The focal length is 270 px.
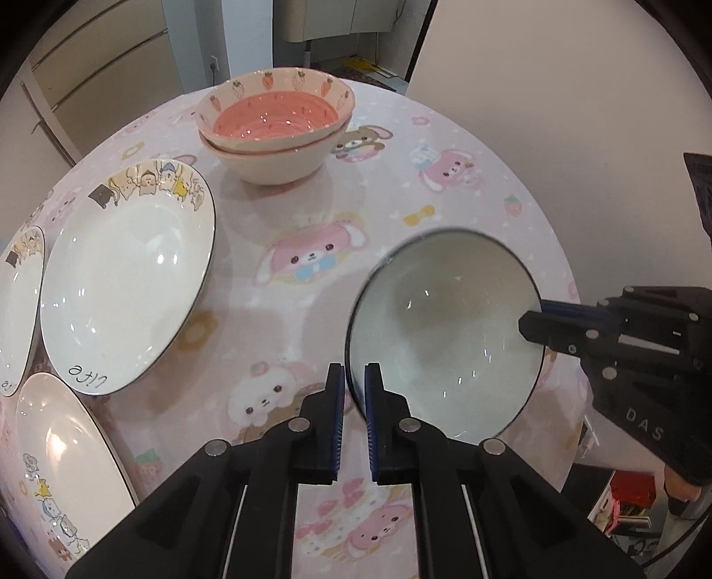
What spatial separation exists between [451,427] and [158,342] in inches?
7.53

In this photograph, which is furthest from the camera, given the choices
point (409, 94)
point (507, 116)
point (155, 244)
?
point (409, 94)

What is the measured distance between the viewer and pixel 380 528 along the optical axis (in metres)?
0.15

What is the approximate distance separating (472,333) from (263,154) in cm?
16.9

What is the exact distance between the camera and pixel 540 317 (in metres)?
0.12

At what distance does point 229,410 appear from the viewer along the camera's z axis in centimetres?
15.9

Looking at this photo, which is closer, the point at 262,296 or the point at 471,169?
the point at 262,296

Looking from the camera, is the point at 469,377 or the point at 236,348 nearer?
the point at 469,377

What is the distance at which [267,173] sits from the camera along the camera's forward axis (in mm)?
176

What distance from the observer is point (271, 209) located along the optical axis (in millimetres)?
208

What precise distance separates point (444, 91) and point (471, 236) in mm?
437

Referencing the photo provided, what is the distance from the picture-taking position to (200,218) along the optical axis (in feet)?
0.58

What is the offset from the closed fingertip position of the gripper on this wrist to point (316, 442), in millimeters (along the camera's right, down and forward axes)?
(-12, 8, -56)

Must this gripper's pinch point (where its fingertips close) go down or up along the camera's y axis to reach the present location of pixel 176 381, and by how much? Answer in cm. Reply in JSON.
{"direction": "down", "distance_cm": 2.2}

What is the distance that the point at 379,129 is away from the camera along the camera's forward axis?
0.26 meters

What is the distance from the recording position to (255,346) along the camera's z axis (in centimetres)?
17.5

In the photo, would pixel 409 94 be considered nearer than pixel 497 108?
No

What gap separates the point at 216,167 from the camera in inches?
8.52

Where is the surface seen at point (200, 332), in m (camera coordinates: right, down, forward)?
(-0.110, 0.022, 0.172)

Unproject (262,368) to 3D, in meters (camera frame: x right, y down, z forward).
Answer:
(-0.062, 0.045, 0.172)

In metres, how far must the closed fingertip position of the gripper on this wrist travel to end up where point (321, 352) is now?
0.06

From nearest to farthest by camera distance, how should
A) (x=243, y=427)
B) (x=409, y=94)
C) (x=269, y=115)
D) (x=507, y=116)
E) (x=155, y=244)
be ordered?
(x=243, y=427), (x=155, y=244), (x=269, y=115), (x=507, y=116), (x=409, y=94)

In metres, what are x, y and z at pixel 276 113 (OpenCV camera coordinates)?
(-0.075, -0.177, 0.207)

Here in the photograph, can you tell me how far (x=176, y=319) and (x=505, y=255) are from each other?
0.20 m

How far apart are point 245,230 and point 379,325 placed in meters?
0.14

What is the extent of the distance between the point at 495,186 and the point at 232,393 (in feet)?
1.04

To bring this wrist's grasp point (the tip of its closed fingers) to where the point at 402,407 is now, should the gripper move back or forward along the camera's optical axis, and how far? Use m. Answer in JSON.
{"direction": "back", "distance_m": 0.042}
